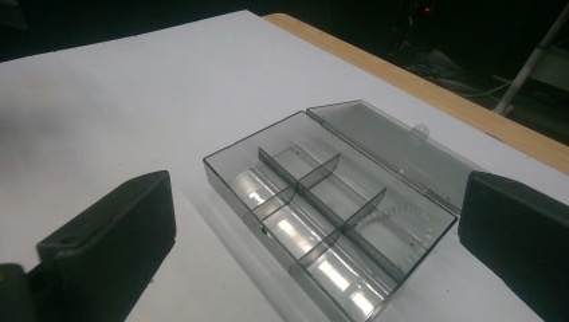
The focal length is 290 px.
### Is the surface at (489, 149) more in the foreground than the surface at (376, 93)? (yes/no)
Yes

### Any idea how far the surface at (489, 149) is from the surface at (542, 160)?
~7.9 cm

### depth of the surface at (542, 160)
~36.5 cm

